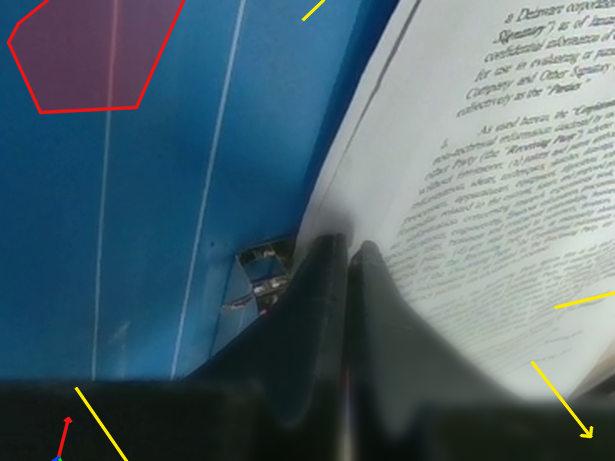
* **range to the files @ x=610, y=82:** 164 millimeters
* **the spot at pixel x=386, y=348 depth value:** 89 millimeters
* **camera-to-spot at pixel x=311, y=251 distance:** 135 millimeters
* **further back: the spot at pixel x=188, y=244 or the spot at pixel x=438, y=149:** the spot at pixel x=438, y=149
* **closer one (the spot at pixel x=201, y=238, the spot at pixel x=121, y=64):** the spot at pixel x=121, y=64
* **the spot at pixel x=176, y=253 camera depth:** 118 millimeters
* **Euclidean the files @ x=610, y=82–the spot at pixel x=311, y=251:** 85 millimeters
